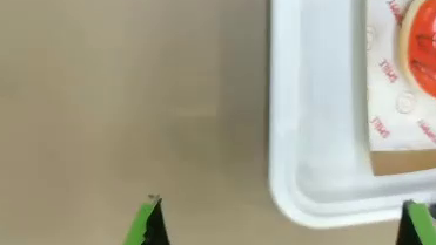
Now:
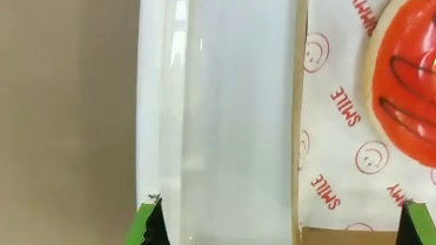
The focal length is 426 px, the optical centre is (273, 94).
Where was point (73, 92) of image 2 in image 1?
[213, 76]
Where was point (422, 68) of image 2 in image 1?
[435, 40]
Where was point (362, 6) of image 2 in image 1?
[394, 7]
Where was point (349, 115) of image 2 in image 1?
[390, 75]
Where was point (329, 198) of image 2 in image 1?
[382, 131]
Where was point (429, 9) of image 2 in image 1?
[435, 6]
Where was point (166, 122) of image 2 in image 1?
[288, 86]
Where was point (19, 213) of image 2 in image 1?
[165, 172]
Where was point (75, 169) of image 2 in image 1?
[213, 130]
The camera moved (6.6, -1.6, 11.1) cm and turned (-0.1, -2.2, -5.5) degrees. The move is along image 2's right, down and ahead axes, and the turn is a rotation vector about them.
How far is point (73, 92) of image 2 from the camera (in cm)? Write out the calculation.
Match in image 1: (213, 76)
Lens distortion: too large to triangulate
Depth by eye ≈ 18.8 cm
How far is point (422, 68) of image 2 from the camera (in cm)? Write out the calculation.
Match in image 1: (435, 40)
Lens distortion: too large to triangulate
Depth by eye ≈ 16.3 cm
